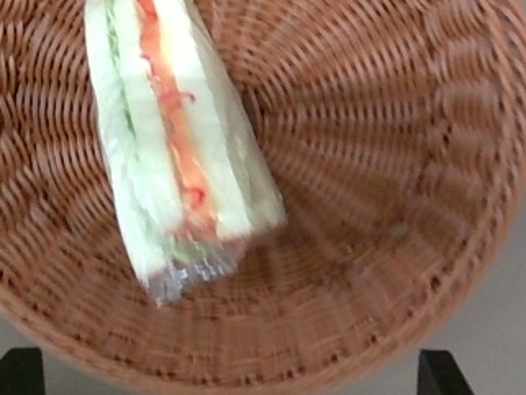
(1) Compared with the right side of the image, does the left side show more or less of the sandwich?
Solution: more
(2) Nudging the sandwich so it sits nearer the image's vertical centre line means moving it which way, right or left?
Solution: right
(3) If you stood behind the camera looking the way it points, which hand would be on the side of the basket @ <410, 0>: left or right?
Solution: right
